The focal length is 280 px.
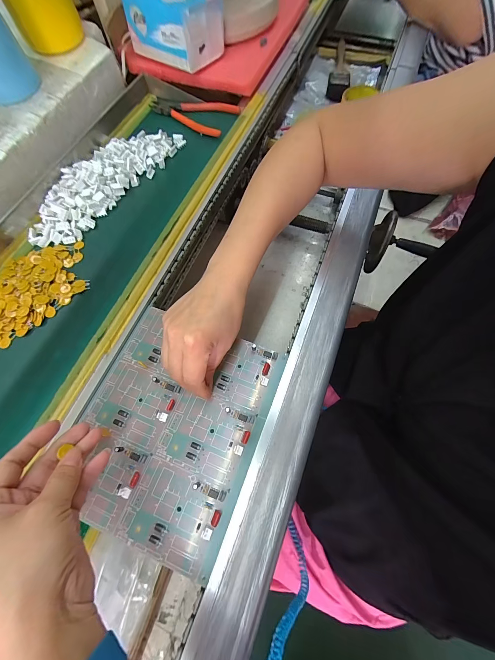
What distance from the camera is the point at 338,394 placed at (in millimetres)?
360

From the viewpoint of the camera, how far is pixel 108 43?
0.501m

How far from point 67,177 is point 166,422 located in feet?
1.190

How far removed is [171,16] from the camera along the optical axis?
0.403 metres

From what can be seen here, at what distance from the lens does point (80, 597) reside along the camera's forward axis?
0.163 metres

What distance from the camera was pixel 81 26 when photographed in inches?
17.18

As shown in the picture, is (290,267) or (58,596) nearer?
(58,596)

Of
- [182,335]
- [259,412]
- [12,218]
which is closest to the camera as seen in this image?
[182,335]

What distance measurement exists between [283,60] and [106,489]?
708 mm

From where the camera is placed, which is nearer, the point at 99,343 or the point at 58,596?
the point at 58,596

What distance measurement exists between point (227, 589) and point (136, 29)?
74.8 centimetres

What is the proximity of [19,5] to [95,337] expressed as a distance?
478 millimetres

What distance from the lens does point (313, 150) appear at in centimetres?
28.4

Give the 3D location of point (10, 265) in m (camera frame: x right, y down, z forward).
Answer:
(-0.301, -0.082, 0.354)

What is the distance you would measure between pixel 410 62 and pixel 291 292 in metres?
0.466

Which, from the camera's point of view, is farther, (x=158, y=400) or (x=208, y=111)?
(x=208, y=111)

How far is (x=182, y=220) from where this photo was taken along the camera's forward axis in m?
0.381

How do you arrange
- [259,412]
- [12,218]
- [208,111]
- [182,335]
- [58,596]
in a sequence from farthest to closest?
1. [208,111]
2. [12,218]
3. [259,412]
4. [182,335]
5. [58,596]

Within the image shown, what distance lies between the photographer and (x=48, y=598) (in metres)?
0.147

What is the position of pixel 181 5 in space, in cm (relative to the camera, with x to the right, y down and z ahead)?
(-9.4, -46.0, 39.4)

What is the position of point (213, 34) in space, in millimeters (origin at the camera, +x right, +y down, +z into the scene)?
(-55, -474, 446)

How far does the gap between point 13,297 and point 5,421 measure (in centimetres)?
13.7

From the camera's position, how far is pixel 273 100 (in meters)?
0.493
